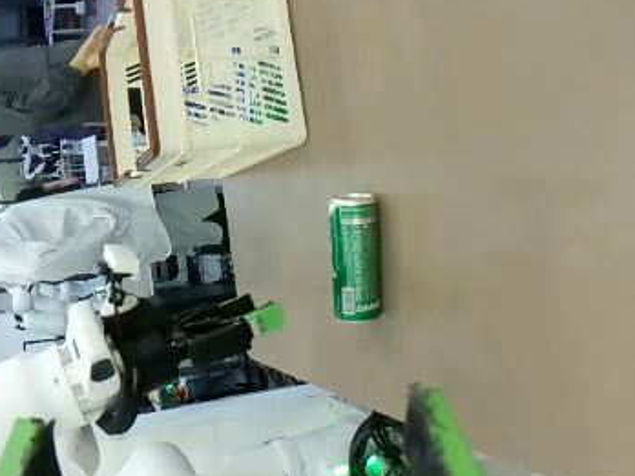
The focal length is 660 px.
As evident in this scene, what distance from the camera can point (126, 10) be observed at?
92.7 cm

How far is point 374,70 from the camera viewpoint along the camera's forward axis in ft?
2.191

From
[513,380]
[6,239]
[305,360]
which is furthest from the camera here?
[6,239]

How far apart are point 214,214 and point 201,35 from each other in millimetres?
1363

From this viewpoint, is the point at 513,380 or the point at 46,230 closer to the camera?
the point at 513,380

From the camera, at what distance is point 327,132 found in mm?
786

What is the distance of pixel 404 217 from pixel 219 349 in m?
0.224

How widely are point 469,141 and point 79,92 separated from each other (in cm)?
161.4

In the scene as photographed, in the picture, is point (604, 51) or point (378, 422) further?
point (378, 422)

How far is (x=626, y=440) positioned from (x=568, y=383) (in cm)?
6.7

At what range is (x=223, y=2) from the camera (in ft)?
2.622

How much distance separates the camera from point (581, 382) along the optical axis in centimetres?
45.3

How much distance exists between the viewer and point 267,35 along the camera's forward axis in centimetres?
82.1

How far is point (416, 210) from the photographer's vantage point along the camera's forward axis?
633 millimetres

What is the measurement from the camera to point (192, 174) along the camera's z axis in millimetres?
989

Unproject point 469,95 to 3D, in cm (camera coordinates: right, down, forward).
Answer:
(12.8, -11.8, 53.5)

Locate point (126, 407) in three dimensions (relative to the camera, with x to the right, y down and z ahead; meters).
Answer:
(-0.180, 0.163, 0.600)

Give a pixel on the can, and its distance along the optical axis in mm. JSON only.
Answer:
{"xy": [358, 256], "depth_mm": 680}
